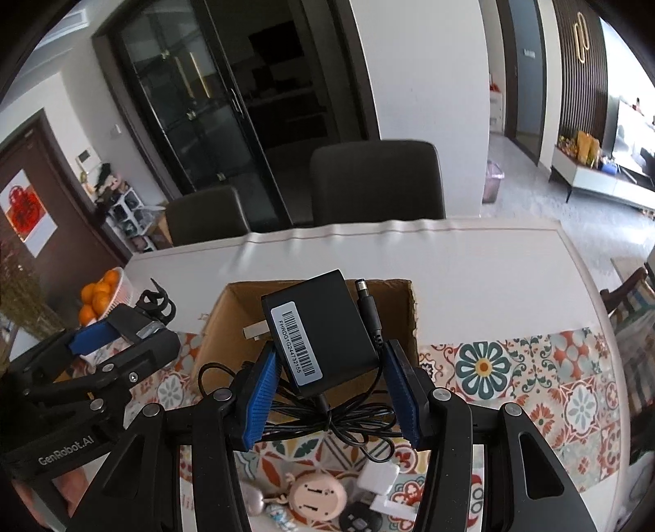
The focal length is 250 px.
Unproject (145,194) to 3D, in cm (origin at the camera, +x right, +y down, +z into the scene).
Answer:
(-150.2, -70.5, 155.3)

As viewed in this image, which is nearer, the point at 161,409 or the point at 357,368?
the point at 161,409

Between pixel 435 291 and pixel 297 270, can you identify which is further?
pixel 297 270

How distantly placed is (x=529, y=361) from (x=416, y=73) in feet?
3.973

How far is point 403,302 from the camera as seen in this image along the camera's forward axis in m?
0.265

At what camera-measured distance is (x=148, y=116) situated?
110.5cm

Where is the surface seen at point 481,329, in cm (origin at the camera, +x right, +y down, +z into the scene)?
(24.0, 7.6, 34.6)

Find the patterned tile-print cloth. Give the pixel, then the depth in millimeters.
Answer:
(532, 377), 270 millimeters

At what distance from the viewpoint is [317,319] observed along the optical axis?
0.112 metres

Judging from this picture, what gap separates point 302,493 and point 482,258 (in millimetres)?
495

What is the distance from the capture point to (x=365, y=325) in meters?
0.116

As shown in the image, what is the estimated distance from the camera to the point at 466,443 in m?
0.052

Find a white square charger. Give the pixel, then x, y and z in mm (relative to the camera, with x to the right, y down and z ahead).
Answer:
[379, 477], at (58, 234, 232)

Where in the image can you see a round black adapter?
(360, 522)

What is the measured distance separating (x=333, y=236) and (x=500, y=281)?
1.199ft

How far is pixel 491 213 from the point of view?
151.0 cm

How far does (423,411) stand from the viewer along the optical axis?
70 mm

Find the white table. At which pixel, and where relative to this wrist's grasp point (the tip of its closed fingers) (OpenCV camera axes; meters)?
[471, 278], offset (0.254, -0.042, 0.280)

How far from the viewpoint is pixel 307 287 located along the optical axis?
11.7 centimetres

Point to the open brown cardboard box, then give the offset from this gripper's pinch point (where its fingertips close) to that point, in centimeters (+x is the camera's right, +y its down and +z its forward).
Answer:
(232, 307), offset (-13.5, -0.2, 19.4)

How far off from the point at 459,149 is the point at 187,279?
1.374 m

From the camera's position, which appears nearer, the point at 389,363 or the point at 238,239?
the point at 389,363
